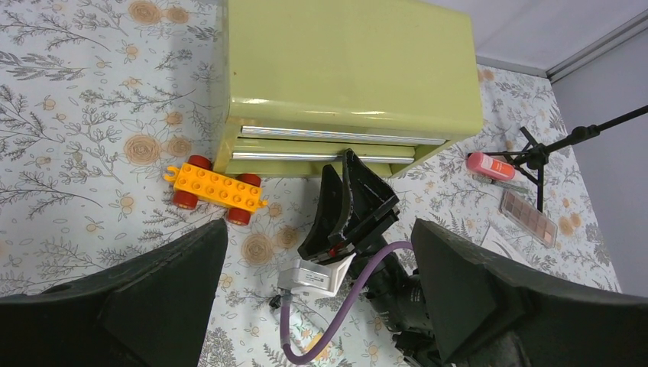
Prompt: Give the straight-line distance between the orange toy car and the tool tip. Use mm.
Response: around 266 millimeters

